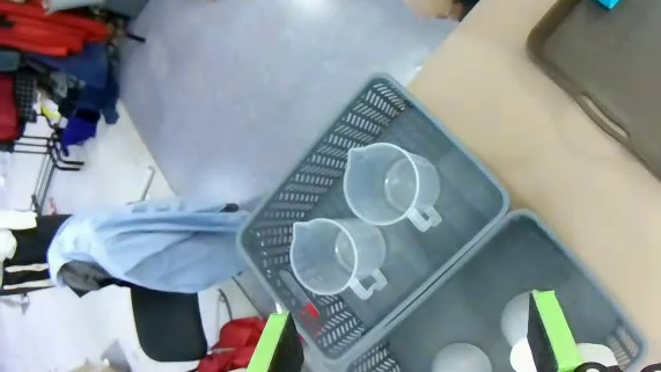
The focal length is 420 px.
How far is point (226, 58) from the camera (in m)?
1.912
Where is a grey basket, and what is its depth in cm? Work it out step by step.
Pixel: (471, 203)
Opposite edges: (285, 305), (449, 134)
Size in pixels = sqrt((449 - 285)^2 + (305 - 134)^2) = 237 px
Actual size: about 32.1 cm
Depth = focal length * actual size / size in pixels = 420 * 32.1 / 237 = 56.9 cm
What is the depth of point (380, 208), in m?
0.534
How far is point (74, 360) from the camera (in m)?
2.566
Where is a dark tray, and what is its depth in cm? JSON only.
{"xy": [650, 66], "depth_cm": 45.9}
